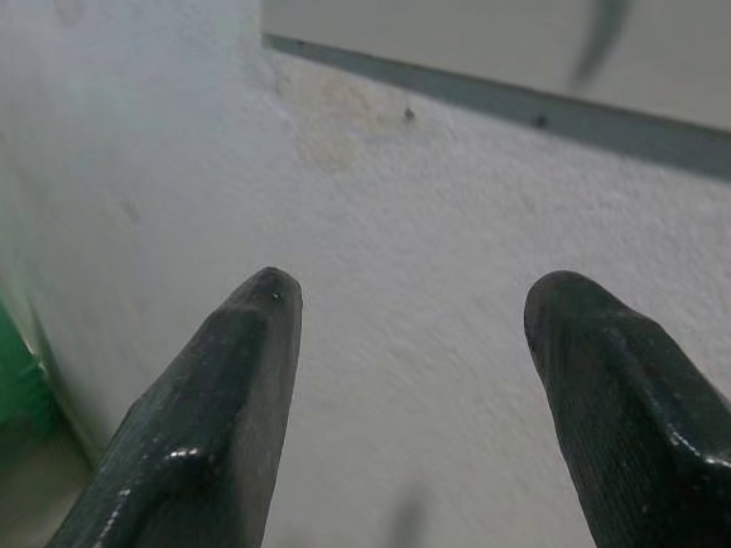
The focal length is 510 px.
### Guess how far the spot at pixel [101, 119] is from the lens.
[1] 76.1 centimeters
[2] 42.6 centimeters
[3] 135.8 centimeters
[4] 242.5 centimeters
[2] 42.6 centimeters

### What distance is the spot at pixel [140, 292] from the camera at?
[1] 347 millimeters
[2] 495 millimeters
[2] 495 millimeters

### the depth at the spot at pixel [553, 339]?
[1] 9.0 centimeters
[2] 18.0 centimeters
[1] 9.0 centimeters

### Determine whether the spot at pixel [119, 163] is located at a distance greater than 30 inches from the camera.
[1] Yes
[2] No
[2] No

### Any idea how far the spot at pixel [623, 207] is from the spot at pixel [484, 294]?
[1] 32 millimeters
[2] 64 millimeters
[2] 64 millimeters

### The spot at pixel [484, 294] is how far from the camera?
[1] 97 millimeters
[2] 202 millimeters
[2] 202 millimeters

